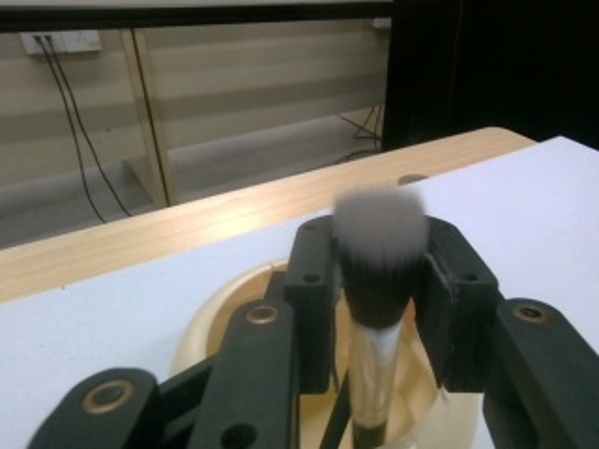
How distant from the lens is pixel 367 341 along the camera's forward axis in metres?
0.087

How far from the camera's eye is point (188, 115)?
55.13 inches

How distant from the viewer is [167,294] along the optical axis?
0.281 metres

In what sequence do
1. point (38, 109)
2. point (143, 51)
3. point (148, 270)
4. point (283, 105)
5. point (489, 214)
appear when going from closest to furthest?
point (148, 270) < point (489, 214) < point (38, 109) < point (143, 51) < point (283, 105)

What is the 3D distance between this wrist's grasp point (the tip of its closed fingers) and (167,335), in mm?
183

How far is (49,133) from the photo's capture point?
118.8cm

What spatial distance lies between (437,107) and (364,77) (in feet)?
1.393

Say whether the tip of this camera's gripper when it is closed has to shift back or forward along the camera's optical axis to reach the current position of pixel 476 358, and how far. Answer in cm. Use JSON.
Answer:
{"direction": "back", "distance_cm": 3.9}

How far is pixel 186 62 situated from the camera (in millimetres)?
1315

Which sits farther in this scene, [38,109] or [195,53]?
[195,53]

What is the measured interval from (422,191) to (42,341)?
329mm

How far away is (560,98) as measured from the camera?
1.015 m

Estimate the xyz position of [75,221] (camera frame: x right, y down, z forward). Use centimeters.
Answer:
(-75.5, -0.9, 143.6)

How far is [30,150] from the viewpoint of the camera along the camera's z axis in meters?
1.185

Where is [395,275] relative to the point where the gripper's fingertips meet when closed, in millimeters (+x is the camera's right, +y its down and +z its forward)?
(-1, 4, -31)

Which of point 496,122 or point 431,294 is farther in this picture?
point 496,122

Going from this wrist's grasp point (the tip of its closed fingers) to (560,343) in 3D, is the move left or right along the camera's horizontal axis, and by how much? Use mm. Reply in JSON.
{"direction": "right", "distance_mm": 17}

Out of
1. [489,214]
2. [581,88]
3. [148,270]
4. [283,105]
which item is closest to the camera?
[148,270]

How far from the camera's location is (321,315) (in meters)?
0.073

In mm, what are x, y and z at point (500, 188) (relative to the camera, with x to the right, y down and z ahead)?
(213, -39, 411)

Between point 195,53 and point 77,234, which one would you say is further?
point 195,53

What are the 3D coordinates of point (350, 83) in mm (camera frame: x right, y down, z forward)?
(222, -603, 1713)

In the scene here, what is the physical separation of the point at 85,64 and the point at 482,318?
133.1 cm

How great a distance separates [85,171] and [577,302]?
4.405ft

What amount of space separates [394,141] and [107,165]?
0.963 metres

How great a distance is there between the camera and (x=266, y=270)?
16.0cm

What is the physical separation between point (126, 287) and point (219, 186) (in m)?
1.444
